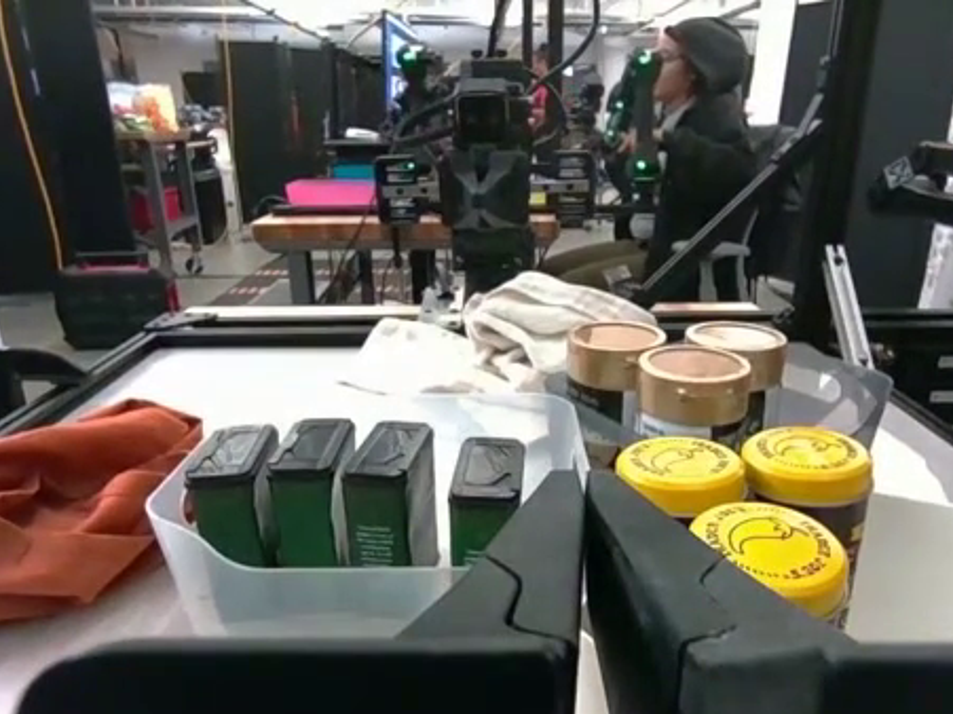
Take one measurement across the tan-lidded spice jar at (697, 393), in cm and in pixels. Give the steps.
Physical size ≈ 4.8 cm
Endpoints: (638, 386), (747, 400)
Size in pixels = √((747 − 638)² + (400 − 386)²) = 110 px
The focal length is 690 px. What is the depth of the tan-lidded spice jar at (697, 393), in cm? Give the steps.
Depth = focal length × physical size / size in pixels = 690 × 4.8 / 110 = 30.1 cm
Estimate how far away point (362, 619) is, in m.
0.309
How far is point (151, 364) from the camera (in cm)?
69.4
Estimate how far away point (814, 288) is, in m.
0.748
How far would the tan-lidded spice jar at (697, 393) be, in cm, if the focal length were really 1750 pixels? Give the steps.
Depth = focal length × physical size / size in pixels = 1750 × 4.8 / 110 = 76.4 cm
